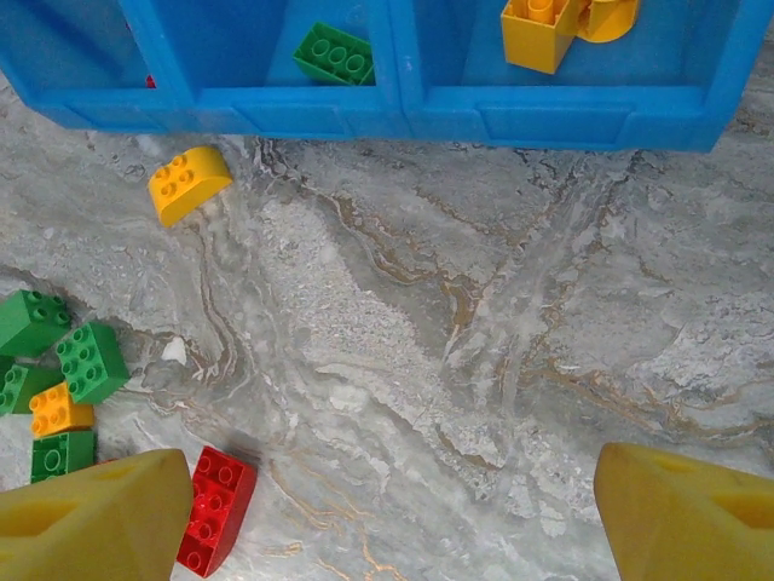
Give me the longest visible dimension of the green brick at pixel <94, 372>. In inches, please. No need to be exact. 2 inches
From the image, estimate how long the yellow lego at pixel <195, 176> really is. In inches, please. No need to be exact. 2 inches
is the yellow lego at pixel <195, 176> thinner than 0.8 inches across No
